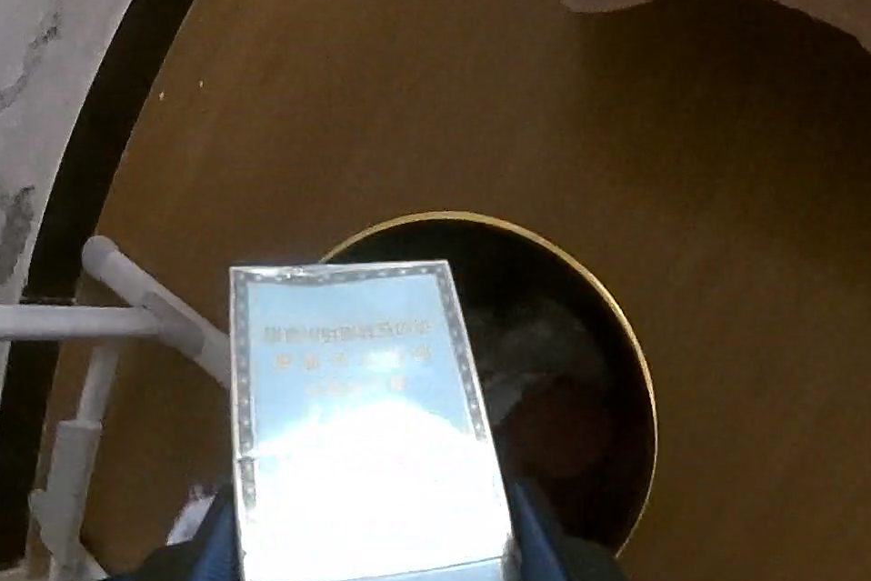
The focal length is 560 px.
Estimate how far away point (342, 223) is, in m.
0.599
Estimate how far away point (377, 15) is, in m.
0.568
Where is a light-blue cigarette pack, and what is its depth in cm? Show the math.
Pixel: (367, 455)
Edge pixels: (235, 505), (498, 459)
Apparent span = √((498 - 235)² + (505 - 459)²) = 267 px
Actual span ≈ 5.7 cm
Distance from the camera = focal length · actual span / apparent span = 560 · 5.7 / 267 = 12.0 cm
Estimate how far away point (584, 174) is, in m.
0.466
